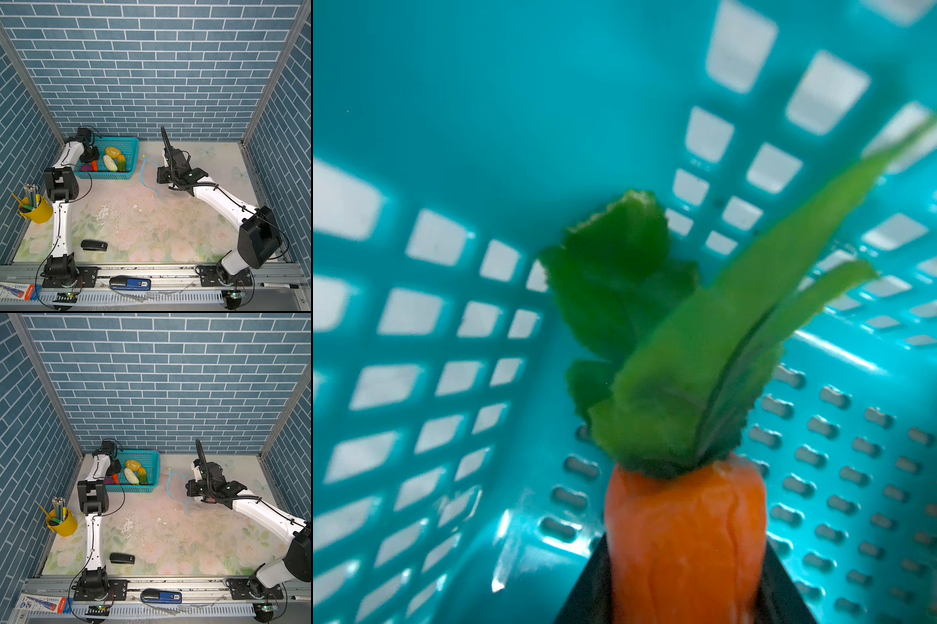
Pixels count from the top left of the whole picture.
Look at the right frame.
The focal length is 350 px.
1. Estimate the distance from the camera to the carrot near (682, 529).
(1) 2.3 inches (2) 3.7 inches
1
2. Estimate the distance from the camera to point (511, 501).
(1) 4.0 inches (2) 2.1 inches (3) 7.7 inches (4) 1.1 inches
1
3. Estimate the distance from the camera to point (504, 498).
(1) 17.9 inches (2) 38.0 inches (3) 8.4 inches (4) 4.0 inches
4
